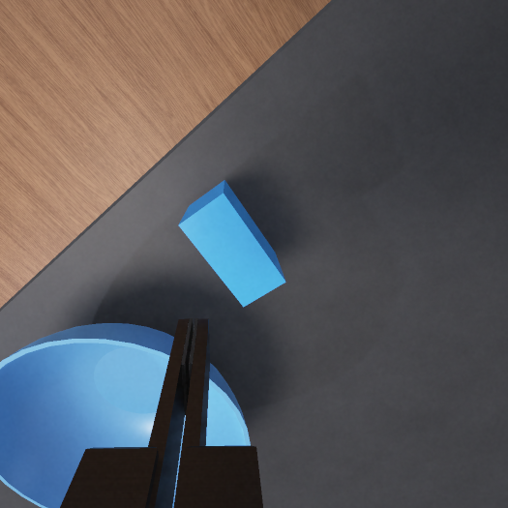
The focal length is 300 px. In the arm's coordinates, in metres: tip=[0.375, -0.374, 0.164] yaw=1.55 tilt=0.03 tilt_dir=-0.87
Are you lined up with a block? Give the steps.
Block: at (232, 244)
Spot straight below the gripper: (212, 237)
Error right in the image ≈ 0.014 m
Error up in the image ≈ 0.011 m (measured parallel to the ground, though from here the point appears below the landing spot)
Image right, in the arm's axes = (cos(yaw), sin(yaw)) = (cos(1.55), sin(1.55)) = (0.021, 1.000)
Image up, in the arm's axes = (-sin(yaw), cos(yaw)) = (-1.000, 0.021)
Move = error right · image right + error up · image up = 0.014 · (0.021, 1.000) + 0.011 · (-1.000, 0.021) = (-0.011, 0.014) m
New position = tip + move = (0.375, -0.374) + (-0.011, 0.014) = (0.364, -0.360) m
Distance to move = √((-0.011)² + 0.014²) = 0.018 m
Lined up (within 0.02 m)? 0.018 < 0.02, so yes
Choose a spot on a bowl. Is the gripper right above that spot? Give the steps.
Bowl: at (81, 405)
Spot straight below the gripper: (212, 237)
Error right in the image ≈ -0.117 m
Error up in the image ≈ -0.152 m
Image right, in the arm's axes = (cos(yaw), sin(yaw)) = (cos(1.55), sin(1.55)) = (0.021, 1.000)
Image up, in the arm's axes = (-sin(yaw), cos(yaw)) = (-1.000, 0.021)
Move = error right · image right + error up · image up = -0.117 · (0.021, 1.000) + (-0.152) · (-1.000, 0.021) = (0.150, -0.120) m
New position = tip + move = (0.375, -0.374) + (0.150, -0.120) = (0.525, -0.494) m
Distance to move = √(0.150² + (-0.120)²) = 0.192 m
Lined up (within 0.02 m)? 0.192 ≥ 0.02, so no
